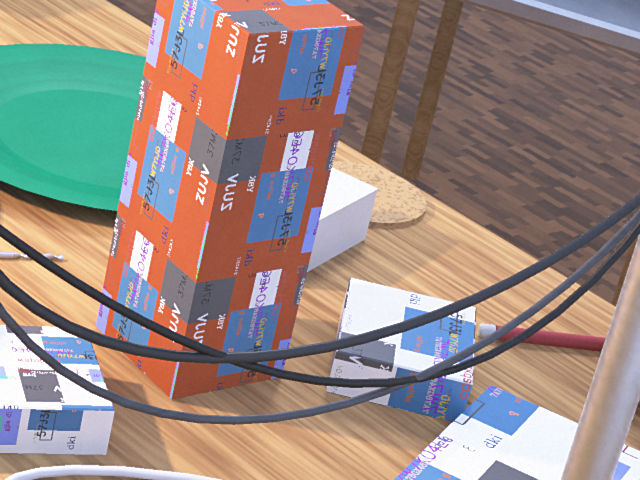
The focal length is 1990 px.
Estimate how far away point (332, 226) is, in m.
1.188
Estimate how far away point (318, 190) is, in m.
1.015
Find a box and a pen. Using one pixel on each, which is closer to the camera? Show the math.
Box: pixel (227, 179), depth ~ 97.2 cm
Pen: pixel (548, 338), depth ~ 116.1 cm
Depths: 97.2 < 116.1
Answer: box
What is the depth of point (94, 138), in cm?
127.6
